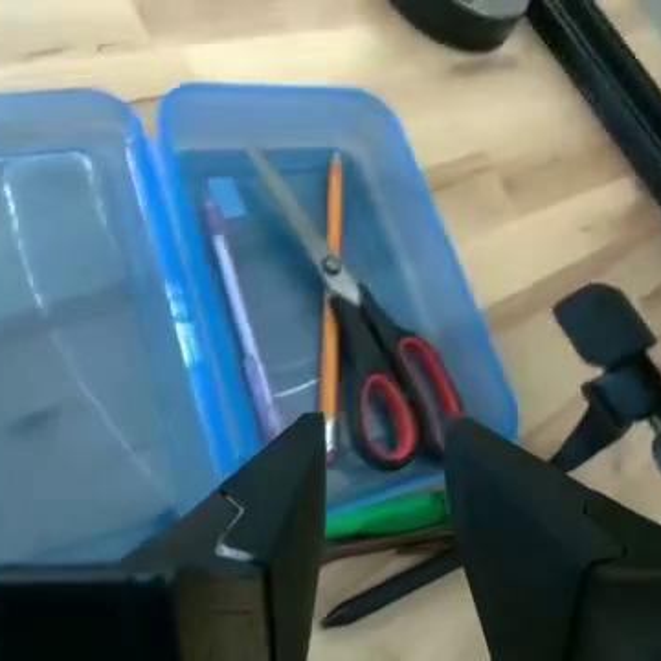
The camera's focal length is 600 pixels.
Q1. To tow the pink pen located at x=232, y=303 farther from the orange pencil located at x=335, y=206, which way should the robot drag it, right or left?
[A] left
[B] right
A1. A

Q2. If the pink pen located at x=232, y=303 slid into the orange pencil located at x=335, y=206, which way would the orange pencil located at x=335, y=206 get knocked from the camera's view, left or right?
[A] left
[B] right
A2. B

